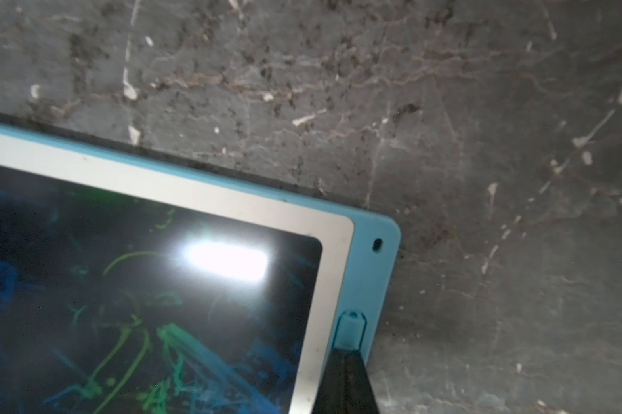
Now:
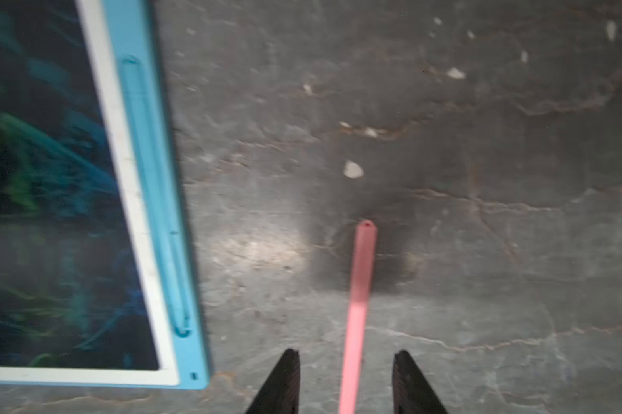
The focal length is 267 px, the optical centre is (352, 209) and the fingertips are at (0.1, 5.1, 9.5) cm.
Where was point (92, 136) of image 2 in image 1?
[273, 370]
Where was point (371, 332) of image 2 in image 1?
out of view
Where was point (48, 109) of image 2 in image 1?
[234, 334]
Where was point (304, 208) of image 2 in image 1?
out of view
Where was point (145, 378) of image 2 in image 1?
out of view
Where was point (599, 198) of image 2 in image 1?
out of view
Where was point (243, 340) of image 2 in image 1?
out of view
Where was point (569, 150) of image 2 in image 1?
out of view
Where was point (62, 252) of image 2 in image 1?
out of view
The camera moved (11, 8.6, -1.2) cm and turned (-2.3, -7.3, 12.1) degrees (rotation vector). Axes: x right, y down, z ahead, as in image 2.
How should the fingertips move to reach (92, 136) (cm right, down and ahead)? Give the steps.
Match in image 1: (273, 370)
Lens distortion: small
Without the rotation = (273, 370) rotated by (2.3, 7.3, -12.1) degrees = (342, 361)
Parallax in x = 342 - 92 = 250 px
Pixels from centre = 342 - 352 = -10 px
Depth = (focal length · move right - pixels from centre · move ahead) / parallax = (267 · 11 - (-10) · (-1.2)) / 250 = (2937 - 12) / 250 = 2925 / 250 = 11.7 cm
Right of the camera ≈ -11.5 cm
Down from the camera ≈ -3.0 cm
From the fingertips = (right, down, depth) - fingertips = (-11.5, -3.0, 11.7) - (0.1, 5.1, 9.5) = (-11.6, -8.1, 2.2) cm
Between the fingers? no
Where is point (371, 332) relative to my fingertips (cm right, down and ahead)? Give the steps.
Match in image 1: out of view, so can't triangulate
Depth by eye ≈ 14.1 cm
Right of the camera ≈ 1.0 cm
Down from the camera ≈ 6.0 cm
From the fingertips = (right, down, depth) - fingertips = (1.0, 6.0, 14.1) - (0.1, 5.1, 9.5) = (0.9, 0.9, 4.6) cm
Between the fingers? no
